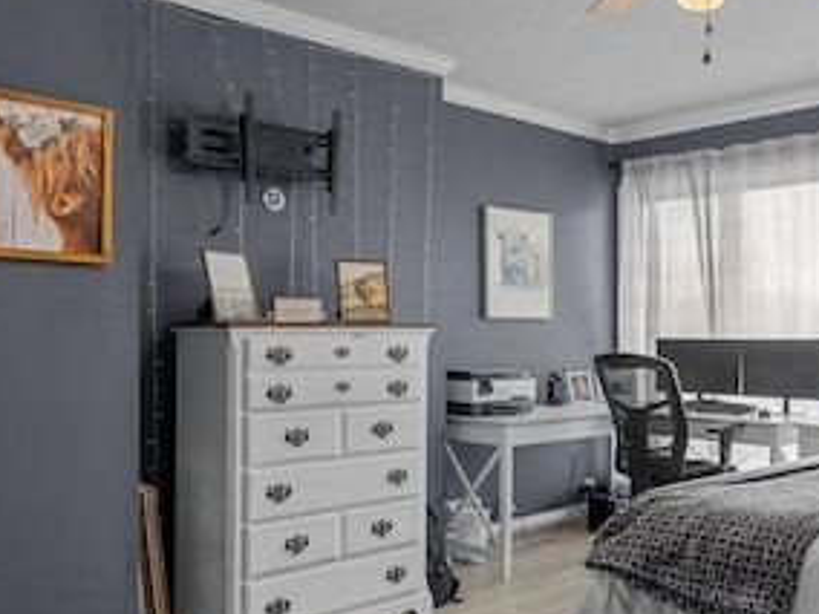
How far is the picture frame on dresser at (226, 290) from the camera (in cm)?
349.0
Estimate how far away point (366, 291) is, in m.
3.98
